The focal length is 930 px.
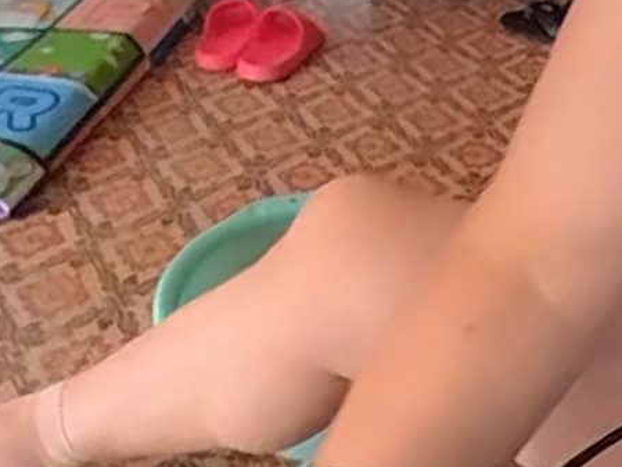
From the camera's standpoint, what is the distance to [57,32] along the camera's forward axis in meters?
1.490

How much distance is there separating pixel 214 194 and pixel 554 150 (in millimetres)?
916

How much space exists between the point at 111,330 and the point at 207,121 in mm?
472

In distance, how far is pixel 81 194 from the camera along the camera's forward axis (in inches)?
48.61

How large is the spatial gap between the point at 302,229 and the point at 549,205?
24.3 cm

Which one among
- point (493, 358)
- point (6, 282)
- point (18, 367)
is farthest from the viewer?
point (6, 282)

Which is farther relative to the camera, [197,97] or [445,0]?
[445,0]

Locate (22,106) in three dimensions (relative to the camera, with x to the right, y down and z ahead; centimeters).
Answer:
(-39.4, -17.5, 130.5)

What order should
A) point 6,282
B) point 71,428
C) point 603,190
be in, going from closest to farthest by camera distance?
point 603,190 < point 71,428 < point 6,282

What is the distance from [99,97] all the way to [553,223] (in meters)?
1.128

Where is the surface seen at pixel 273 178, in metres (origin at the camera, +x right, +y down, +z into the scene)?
(-0.050, -0.075, 1.261)

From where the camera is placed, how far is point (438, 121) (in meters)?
1.398

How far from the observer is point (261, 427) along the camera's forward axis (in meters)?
0.624

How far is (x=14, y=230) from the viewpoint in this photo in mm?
1170

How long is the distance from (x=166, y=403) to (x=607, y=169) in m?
0.438

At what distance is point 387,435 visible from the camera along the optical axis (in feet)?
1.335

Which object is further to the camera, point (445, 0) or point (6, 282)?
point (445, 0)

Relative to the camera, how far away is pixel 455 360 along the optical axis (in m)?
0.398

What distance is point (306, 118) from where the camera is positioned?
1410 mm

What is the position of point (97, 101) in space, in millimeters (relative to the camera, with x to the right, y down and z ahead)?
(-312, -193, 1387)

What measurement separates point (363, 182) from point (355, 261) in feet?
0.156

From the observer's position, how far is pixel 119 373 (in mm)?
725

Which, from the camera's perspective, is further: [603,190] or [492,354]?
[492,354]
